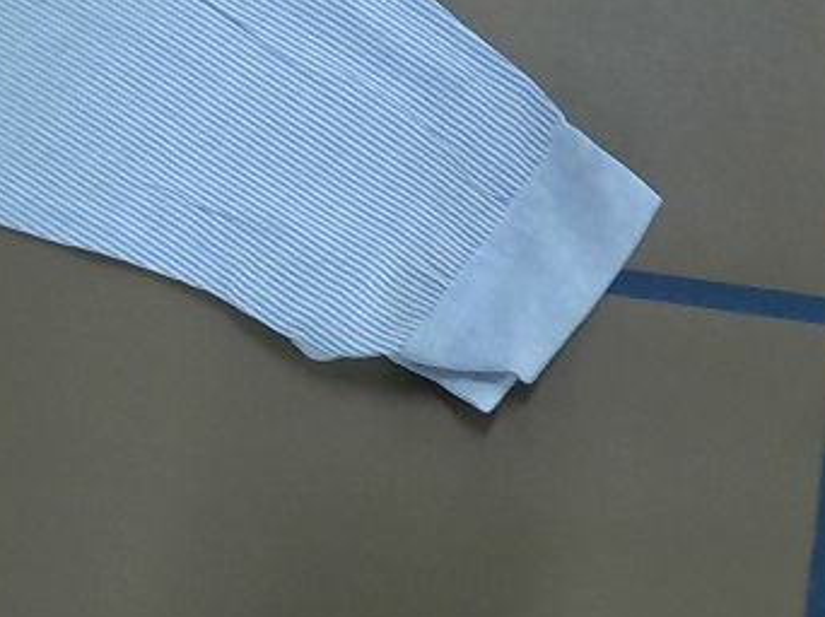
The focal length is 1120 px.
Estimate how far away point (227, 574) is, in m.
0.389
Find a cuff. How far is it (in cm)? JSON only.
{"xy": [539, 275], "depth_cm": 39.7}
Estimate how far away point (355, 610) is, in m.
0.387
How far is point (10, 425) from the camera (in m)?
0.396
